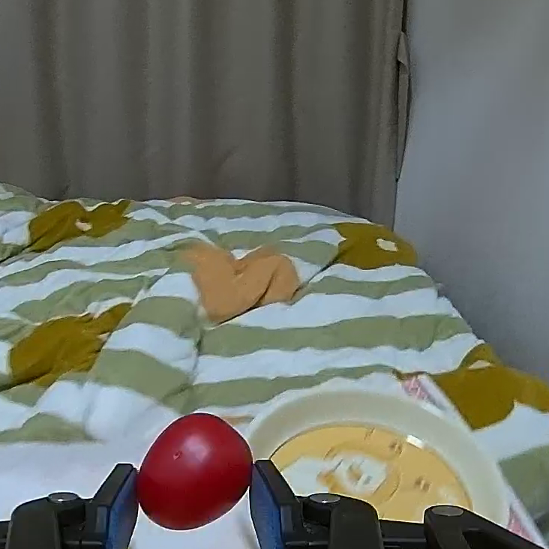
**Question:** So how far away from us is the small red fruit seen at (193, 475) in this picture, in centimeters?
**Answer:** The depth is 14.4 cm.

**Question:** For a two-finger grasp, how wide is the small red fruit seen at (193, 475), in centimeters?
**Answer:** Around 3.4 cm, I'd say.

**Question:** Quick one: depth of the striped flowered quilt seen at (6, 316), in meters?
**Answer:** 0.873 m from the camera.

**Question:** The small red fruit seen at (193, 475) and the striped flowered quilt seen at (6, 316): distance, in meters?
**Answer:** Just about 0.796 m.

